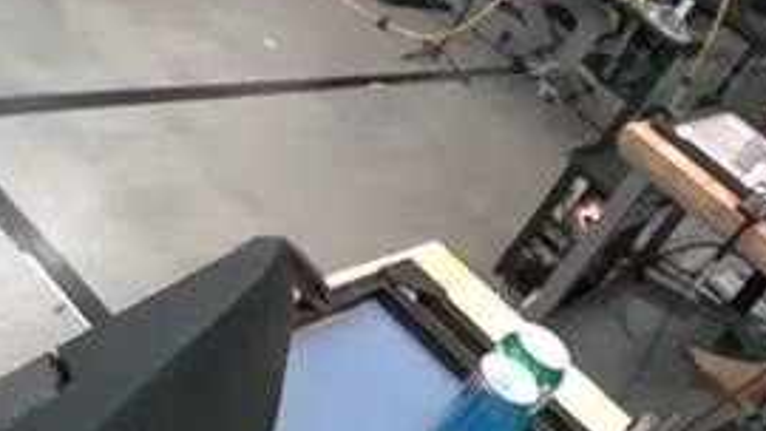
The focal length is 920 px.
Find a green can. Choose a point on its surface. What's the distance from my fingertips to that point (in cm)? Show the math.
Where the fingertips would meet: at (563, 278), depth ~ 11.0 cm
Green can: at (534, 350), depth ~ 79.1 cm
Ahead = object depth - fingertip depth = 79.1 - 11.0 = 68.1 cm
Right of the fingertips ~ 3.9 cm
Down from the fingertips ~ 18.1 cm
Total distance = sqrt(ahead**2 + right**2 + down**2) = sqrt(68.1**2 + 3.9**2 + 18.1**2) = 70.6 cm
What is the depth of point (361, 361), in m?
0.858
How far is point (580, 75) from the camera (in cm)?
480.3
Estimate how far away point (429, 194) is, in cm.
321.9
